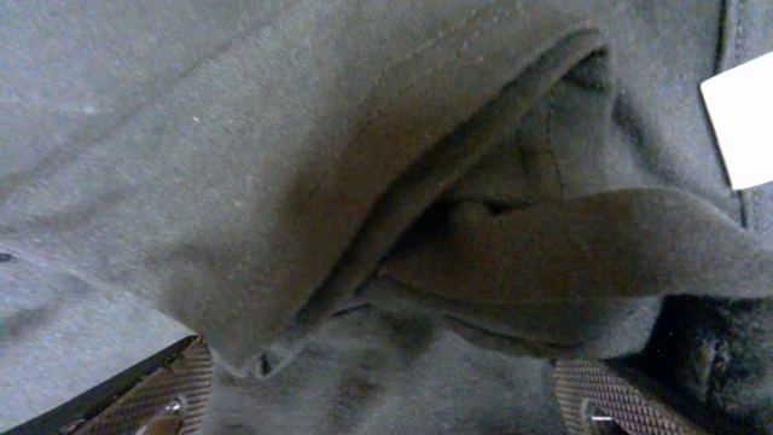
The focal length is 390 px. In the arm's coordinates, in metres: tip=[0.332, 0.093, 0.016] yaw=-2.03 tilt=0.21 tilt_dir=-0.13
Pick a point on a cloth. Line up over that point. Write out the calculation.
Cloth: at (285, 158)
Where the gripper would land: (387, 320)
Gap right in the image ≈ -0.028 m
Gap up in the image ≈ 0.046 m
Image right, in the arm's axes = (cos(yaw), sin(yaw)) = (cos(-2.03), sin(-2.03)) = (-0.443, -0.896)
Image up, in the arm's axes = (-sin(yaw), cos(yaw)) = (0.896, -0.443)
Move = gap right × image right + gap up × image up = -0.028 × (-0.443, -0.896) + 0.046 × (0.896, -0.443) = (0.054, 0.005) m
New position = tip + move = (0.332, 0.093) + (0.054, 0.005) = (0.386, 0.098) m
Length of the move = √(0.054² + 0.005²) = 0.054 m
Lined up before the move (within 0.02 m)? 0.054 ≥ 0.02, so no
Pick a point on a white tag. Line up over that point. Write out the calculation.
White tag: at (737, 91)
Where the gripper would land: (387, 320)
Gap right in the image ≈ 0.087 m
Gap up in the image ≈ 0.064 m
Image right, in the arm's axes = (cos(yaw), sin(yaw)) = (cos(-2.03), sin(-2.03)) = (-0.443, -0.896)
Image up, in the arm's axes = (-sin(yaw), cos(yaw)) = (0.896, -0.443)
Move = gap right × image right + gap up × image up = 0.087 × (-0.443, -0.896) + 0.064 × (0.896, -0.443) = (0.019, -0.106) m
New position = tip + move = (0.332, 0.093) + (0.019, -0.106) = (0.351, -0.013) m
Length of the move = √(0.019² + (-0.106)²) = 0.108 m
Lined up before the move (within 0.02 m)? 0.108 ≥ 0.02, so no
